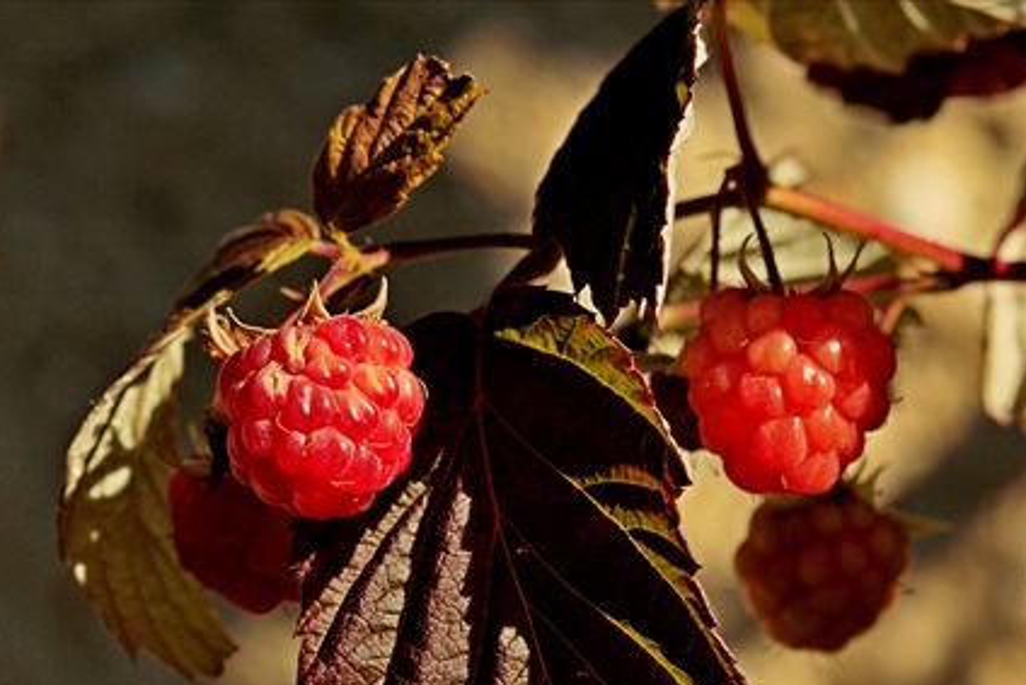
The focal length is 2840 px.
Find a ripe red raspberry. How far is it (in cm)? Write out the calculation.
Location: (787, 386)
Opposite edges: (780, 296), (797, 492)
Size in pixels = sqrt((797 - 780)^2 + (492 - 296)^2) = 197 px
Physical size ≈ 1.7 cm
Distance = focal length * physical size / size in pixels = 2840 * 1.7 / 197 = 24.5 cm
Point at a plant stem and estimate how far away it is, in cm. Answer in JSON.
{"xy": [954, 257], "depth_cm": 26.4}
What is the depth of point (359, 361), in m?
0.224
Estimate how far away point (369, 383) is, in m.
0.223
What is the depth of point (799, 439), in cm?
23.8
